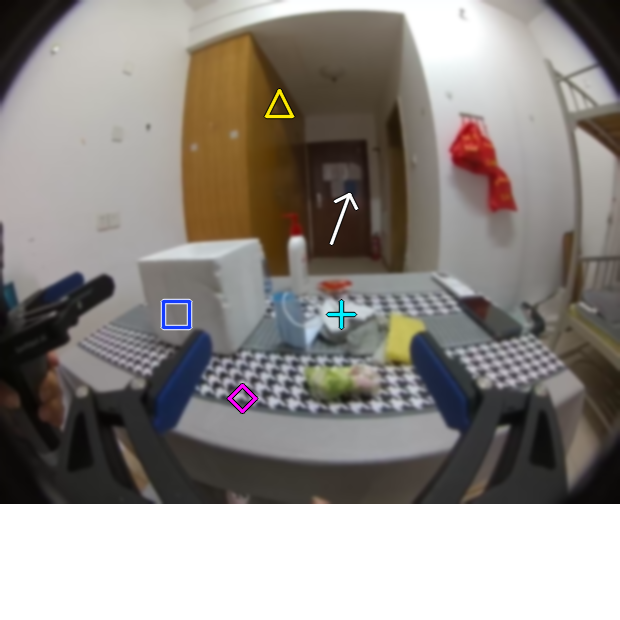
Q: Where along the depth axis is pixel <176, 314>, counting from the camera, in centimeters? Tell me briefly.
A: 34.1 cm from the camera.
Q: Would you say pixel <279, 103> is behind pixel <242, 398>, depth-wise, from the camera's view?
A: Yes.
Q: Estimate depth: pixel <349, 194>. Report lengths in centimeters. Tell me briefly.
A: Estimated at 386.3 cm.
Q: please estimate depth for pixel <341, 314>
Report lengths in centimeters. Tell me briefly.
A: Around 39.6 cm.
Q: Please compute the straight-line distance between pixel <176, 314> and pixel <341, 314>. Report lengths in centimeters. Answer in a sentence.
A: They're about 27.9 cm apart.
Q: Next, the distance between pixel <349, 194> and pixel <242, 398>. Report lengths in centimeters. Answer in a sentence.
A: I'd say 392.3 cm.
